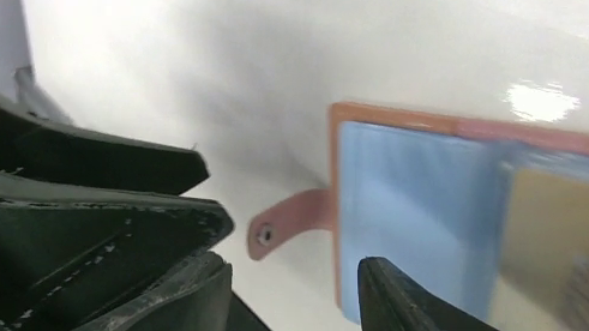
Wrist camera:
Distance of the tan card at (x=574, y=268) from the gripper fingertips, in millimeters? About 86 mm
